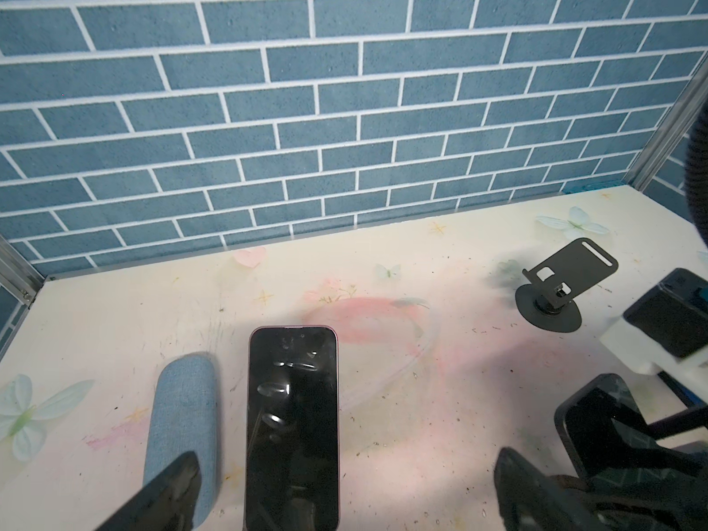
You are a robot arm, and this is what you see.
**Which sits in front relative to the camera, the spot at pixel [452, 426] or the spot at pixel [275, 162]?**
spot at pixel [452, 426]

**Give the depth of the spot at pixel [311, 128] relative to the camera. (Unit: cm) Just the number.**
45.7

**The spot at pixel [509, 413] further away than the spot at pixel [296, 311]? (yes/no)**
no

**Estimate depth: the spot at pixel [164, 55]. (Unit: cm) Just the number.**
36.1

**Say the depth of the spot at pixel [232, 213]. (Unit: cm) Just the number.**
50.7

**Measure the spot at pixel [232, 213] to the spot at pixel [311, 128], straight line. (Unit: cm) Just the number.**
18.6

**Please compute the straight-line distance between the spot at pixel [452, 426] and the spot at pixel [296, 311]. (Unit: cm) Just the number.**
23.8

